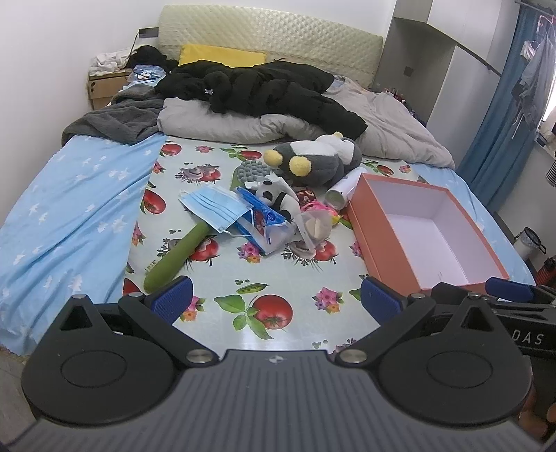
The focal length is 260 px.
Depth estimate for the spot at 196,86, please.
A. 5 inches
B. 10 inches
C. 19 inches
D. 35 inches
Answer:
D. 35 inches
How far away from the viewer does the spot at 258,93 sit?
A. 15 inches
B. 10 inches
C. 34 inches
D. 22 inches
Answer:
C. 34 inches
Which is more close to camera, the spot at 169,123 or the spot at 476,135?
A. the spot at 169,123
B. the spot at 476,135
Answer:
A. the spot at 169,123
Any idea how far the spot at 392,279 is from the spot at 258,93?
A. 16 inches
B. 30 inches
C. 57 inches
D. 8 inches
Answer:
B. 30 inches
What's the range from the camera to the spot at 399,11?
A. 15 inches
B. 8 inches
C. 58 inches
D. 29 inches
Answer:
C. 58 inches
